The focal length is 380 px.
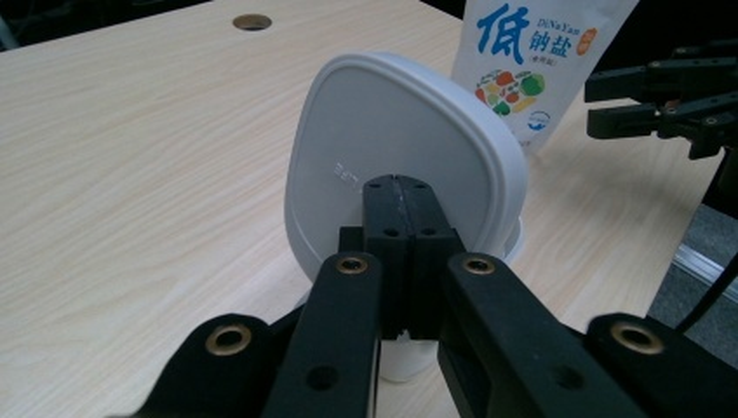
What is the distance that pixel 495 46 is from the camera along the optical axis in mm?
286

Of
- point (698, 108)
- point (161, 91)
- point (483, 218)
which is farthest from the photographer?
point (161, 91)

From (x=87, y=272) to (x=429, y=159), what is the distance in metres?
0.25

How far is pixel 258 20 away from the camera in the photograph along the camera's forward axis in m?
0.49

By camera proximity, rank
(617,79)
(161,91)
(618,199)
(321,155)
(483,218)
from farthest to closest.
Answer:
(161,91) > (618,199) > (617,79) > (321,155) > (483,218)

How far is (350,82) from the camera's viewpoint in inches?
4.61

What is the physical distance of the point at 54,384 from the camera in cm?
20.2

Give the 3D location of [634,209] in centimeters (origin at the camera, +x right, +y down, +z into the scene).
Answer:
(23.6, 0.0, 33.3)

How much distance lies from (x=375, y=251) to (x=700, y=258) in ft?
5.27

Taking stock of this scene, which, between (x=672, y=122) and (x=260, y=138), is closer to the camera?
(x=672, y=122)

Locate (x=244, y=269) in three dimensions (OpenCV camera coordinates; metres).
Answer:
(-0.085, 0.041, 0.257)

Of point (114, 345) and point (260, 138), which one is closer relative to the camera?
point (114, 345)

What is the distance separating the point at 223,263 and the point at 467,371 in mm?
218

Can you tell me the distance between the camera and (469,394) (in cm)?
7.1

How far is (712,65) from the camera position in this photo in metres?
0.27

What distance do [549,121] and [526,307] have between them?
0.31m

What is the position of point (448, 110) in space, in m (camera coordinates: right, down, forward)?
(0.020, -0.026, 0.098)

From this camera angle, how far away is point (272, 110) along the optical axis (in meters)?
0.37

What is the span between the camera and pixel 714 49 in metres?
0.29

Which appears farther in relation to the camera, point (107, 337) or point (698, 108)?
point (698, 108)

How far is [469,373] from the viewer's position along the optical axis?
0.244 ft

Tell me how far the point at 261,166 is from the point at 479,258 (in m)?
0.27

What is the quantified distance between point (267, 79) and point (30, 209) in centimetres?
23.7
